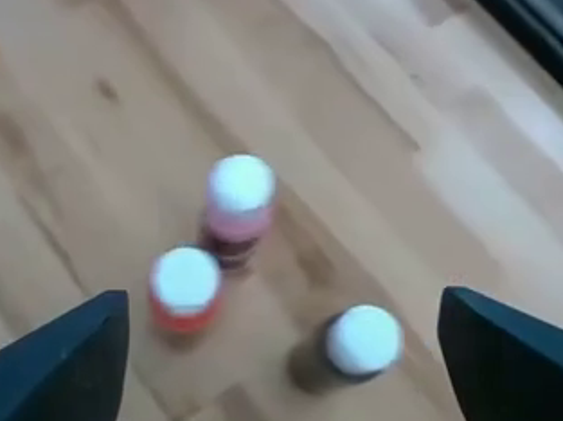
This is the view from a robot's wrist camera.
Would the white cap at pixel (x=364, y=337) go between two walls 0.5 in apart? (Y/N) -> N
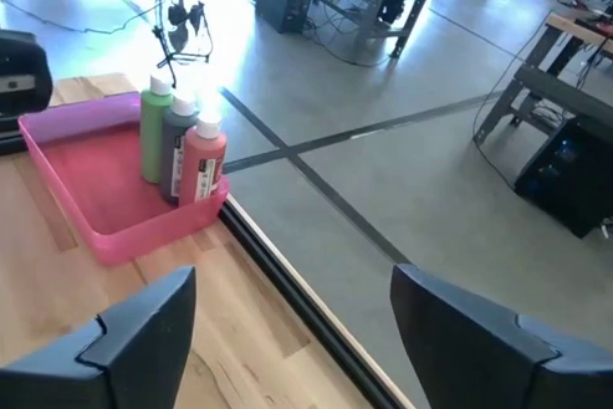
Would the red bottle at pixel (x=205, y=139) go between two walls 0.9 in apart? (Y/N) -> N
